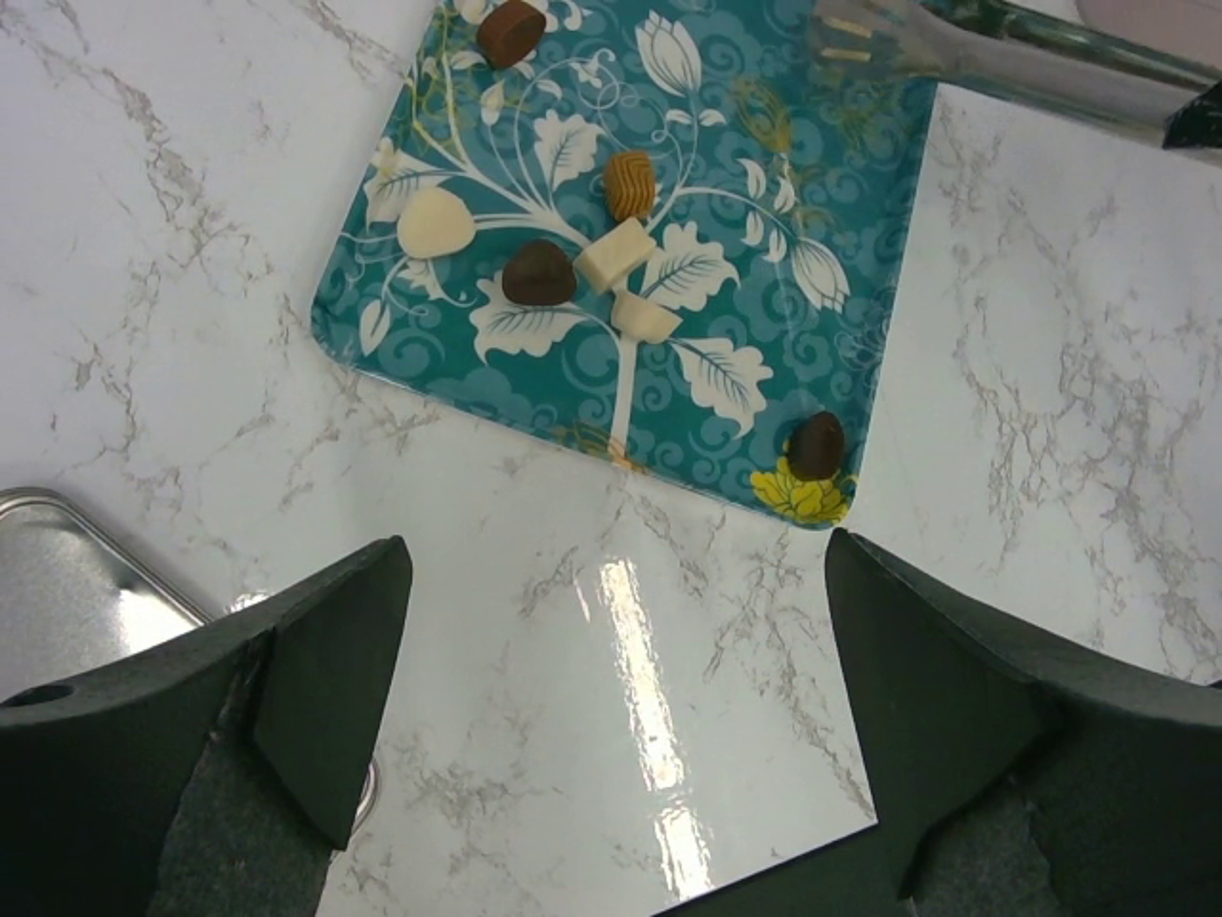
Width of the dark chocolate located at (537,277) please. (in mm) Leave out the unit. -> 31
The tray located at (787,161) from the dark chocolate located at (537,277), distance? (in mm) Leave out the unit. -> 170
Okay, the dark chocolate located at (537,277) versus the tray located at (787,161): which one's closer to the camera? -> dark chocolate
